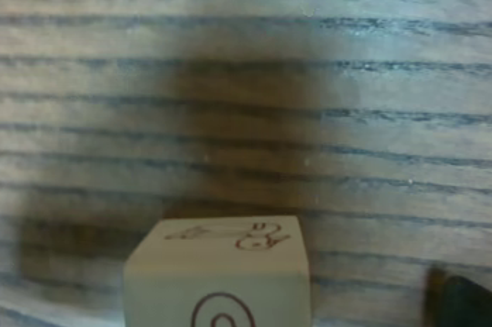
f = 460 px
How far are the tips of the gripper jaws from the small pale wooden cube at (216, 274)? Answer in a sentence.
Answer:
The straight-line distance between the gripper tips and the small pale wooden cube at (216, 274) is 2.6 centimetres.
